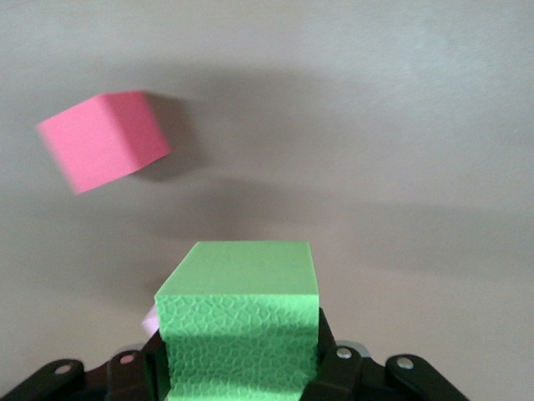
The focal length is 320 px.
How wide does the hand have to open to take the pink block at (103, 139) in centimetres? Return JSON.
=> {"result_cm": 5.9}
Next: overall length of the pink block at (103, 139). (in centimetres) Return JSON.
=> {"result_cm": 8.7}
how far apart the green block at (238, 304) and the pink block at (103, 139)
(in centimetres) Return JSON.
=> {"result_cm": 18.5}
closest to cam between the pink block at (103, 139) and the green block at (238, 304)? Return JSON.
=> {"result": "green block"}
